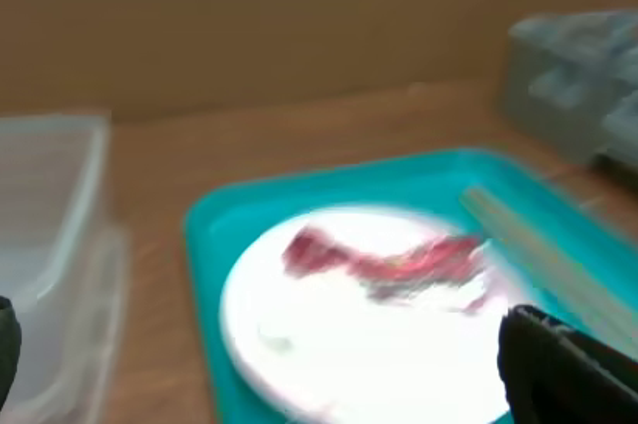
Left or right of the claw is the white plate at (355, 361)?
right
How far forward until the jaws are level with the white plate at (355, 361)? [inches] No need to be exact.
5 inches
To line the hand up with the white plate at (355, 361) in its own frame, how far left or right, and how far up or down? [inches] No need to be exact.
2 inches to the right / 7 inches down
